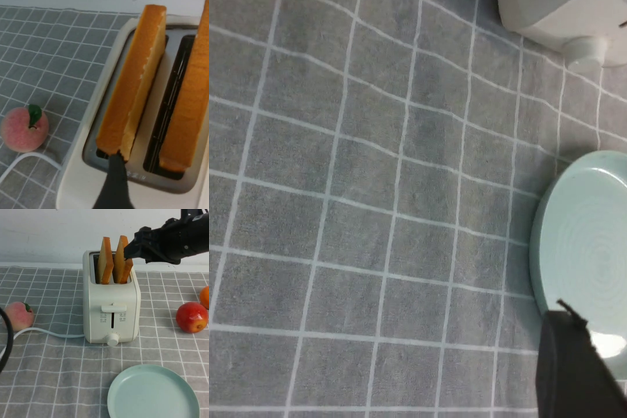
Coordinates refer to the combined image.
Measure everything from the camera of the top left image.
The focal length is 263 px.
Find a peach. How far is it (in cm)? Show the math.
Location: (24, 128)
Opposite edges: (0, 134), (48, 124)
Size in pixels = sqrt((48 - 0)^2 + (134 - 124)^2) = 49 px
True size: about 7.9 cm
Distance = focal length * true size / size in pixels = 263 * 7.9 / 49 = 42.4 cm
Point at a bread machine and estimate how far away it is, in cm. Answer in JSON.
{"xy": [80, 185], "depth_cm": 21.7}
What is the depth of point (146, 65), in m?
0.185
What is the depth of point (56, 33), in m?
0.595
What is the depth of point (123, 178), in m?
0.094
